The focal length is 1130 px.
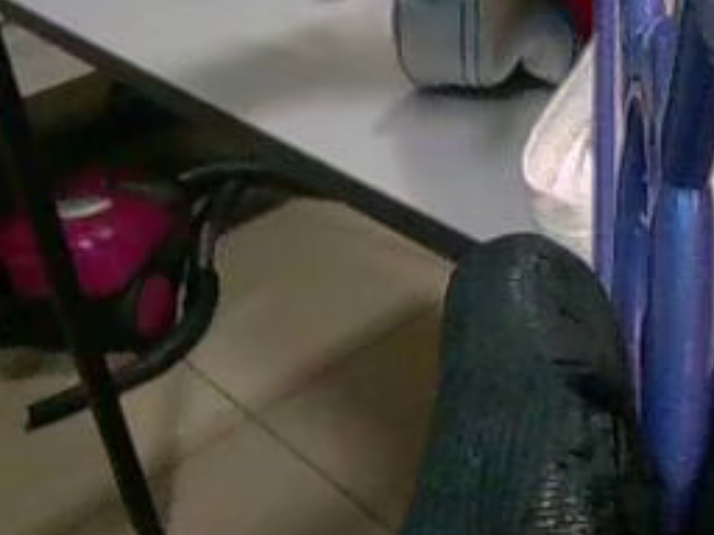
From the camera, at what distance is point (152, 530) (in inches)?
48.18

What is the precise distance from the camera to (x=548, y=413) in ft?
0.219

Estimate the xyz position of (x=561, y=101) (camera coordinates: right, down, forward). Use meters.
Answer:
(0.069, -0.056, 0.371)

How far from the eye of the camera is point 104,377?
3.889 feet

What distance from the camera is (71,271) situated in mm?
1122

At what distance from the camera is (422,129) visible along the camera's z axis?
0.454m

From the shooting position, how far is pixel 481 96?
1.535 feet

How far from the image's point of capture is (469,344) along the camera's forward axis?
76 millimetres

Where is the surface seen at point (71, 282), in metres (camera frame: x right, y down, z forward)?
(-0.264, 0.013, 1.122)

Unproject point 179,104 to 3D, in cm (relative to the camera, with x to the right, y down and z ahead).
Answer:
(-7.9, -7.5, 53.0)

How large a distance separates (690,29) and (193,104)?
46.5cm

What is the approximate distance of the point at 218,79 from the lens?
0.522 metres

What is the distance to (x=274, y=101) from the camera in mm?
494
